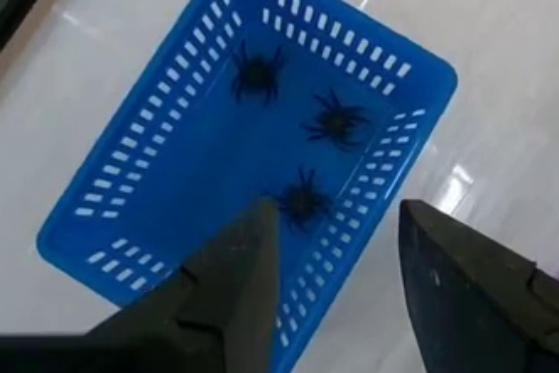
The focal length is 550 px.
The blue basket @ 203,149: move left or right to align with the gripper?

right

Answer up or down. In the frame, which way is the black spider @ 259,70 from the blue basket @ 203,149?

up

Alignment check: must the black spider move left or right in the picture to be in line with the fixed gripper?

right

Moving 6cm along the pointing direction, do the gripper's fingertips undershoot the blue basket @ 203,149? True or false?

true

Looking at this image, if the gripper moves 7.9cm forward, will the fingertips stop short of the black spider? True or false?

true

